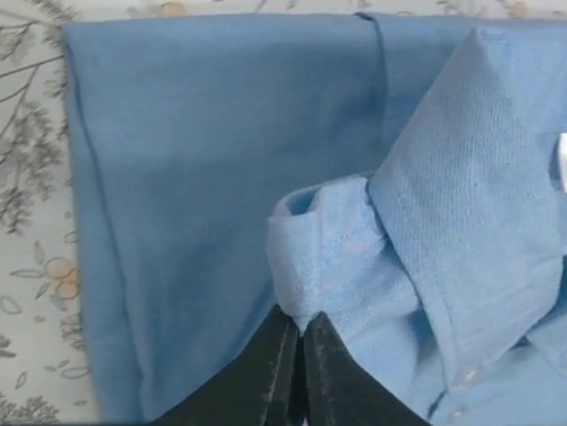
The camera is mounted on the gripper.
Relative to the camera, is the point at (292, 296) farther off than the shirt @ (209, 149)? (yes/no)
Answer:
no
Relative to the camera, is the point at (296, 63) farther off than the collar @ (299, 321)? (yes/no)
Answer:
yes
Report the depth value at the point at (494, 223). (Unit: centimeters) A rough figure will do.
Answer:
The point at (494, 223) lies at roughly 16 cm from the camera.
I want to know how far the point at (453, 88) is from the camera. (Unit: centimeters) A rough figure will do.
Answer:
The z-distance from the camera to the point at (453, 88) is 15 cm.
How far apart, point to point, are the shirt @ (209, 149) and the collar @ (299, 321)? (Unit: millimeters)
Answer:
From the shirt @ (209, 149) to the collar @ (299, 321) it is 129 mm.
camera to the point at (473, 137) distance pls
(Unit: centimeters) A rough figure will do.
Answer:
The camera sees the point at (473, 137) at a depth of 15 cm.
